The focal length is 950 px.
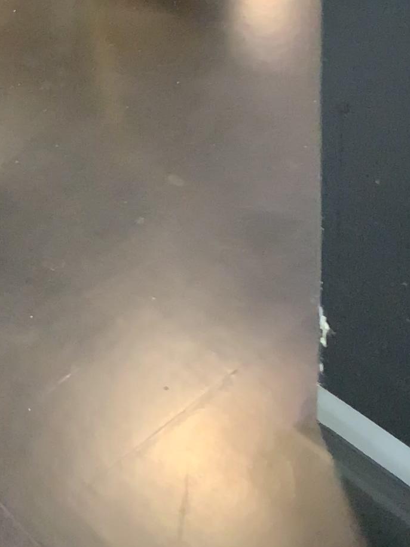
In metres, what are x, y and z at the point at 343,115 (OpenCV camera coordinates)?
(0.18, -0.20, 1.22)

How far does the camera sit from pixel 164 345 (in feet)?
5.93

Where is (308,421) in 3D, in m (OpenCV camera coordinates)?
(0.17, 0.25, 1.65)

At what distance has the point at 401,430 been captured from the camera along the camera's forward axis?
1484 millimetres

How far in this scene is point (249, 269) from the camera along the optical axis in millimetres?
1945

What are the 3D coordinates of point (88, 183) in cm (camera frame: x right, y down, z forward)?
(-27, -21, 221)

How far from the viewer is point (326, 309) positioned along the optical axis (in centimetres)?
146

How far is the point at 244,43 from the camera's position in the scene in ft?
8.71

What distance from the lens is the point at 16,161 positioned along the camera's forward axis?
231 cm

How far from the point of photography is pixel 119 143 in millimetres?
2330

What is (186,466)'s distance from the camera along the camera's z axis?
159 cm

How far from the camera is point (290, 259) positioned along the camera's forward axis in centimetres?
196
